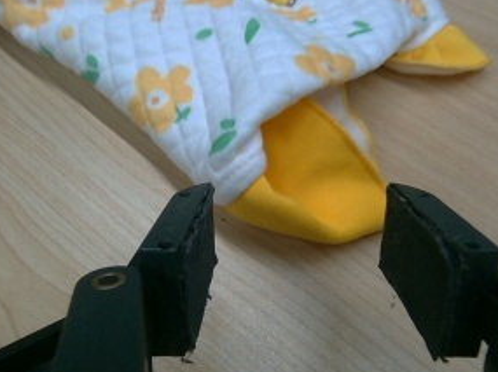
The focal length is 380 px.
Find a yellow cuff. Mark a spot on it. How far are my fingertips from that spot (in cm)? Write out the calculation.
Where the fingertips would meet: at (296, 210), depth: about 11.2 cm
Yellow cuff: at (315, 199), depth: about 14.4 cm
Ahead = object depth - fingertip depth = 14.4 - 11.2 = 3.2 cm
Right of the fingertips: about 1.0 cm
Down from the fingertips: about -0.2 cm
Distance = sqrt(ahead^2 + right^2 + down^2) = sqrt(3.2^2 + 1.0^2 + (-0.2)^2) = 3.4 cm
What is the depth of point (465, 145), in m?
0.183
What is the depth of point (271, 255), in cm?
14.4
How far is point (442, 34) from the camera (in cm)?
19.9
